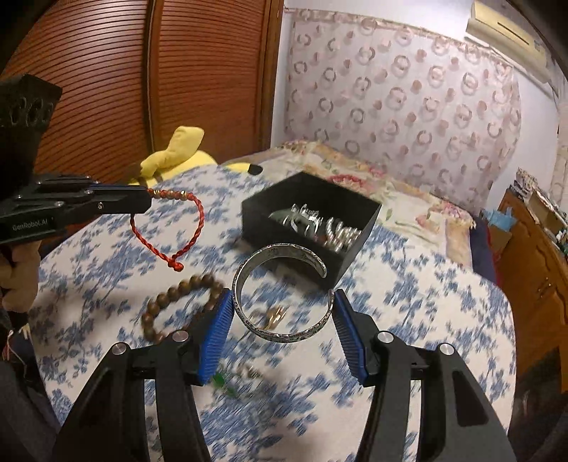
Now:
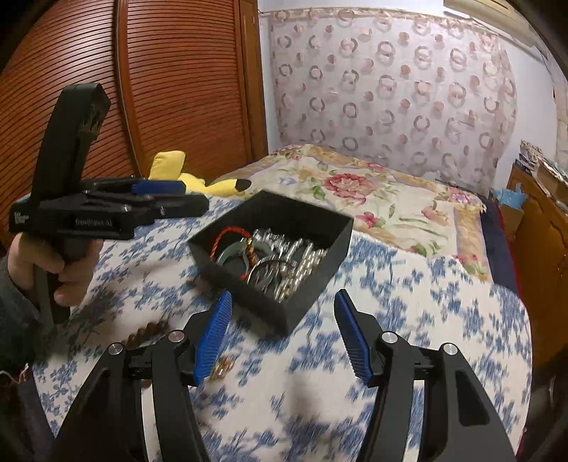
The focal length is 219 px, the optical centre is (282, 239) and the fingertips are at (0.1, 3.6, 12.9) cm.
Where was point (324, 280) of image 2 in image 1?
[355, 251]
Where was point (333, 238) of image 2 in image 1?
[366, 218]
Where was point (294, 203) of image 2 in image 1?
[329, 185]
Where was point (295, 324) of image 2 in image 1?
[335, 283]
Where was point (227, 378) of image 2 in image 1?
[279, 327]
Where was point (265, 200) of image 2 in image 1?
[304, 179]
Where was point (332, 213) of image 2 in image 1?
[365, 197]
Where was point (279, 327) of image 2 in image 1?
[324, 283]
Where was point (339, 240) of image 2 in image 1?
[371, 220]
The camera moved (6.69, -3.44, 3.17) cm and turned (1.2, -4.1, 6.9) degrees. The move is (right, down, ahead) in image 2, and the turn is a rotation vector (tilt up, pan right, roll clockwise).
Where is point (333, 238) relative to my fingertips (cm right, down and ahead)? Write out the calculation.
In image 1: (366, 218)
Lens distortion: too large to triangulate
Depth ≈ 24.6 cm
Right of the camera = (x − centre x) × depth ÷ focal length = (333 − 282) × 24.6 ÷ 219 = 5.7 cm
Down from the camera = (y − centre y) × depth ÷ focal length = (238 − 239) × 24.6 ÷ 219 = -0.1 cm
Offset = (right, down, depth) − fingertips = (5.7, -0.1, 24.6) − (0.1, 3.6, 12.9) = (5.6, -3.7, 11.7) cm
Is that point where the fingertips would close? no
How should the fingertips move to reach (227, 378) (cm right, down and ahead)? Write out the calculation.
In image 1: (279, 327)
Lens distortion: too large to triangulate
Depth ≈ 15.6 cm
Right of the camera ≈ -4.8 cm
Down from the camera ≈ 11.9 cm
Offset = (right, down, depth) − fingertips = (-4.8, 11.9, 15.6) − (0.1, 3.6, 12.9) = (-4.9, 8.3, 2.7) cm
Is that point where the fingertips would close? no
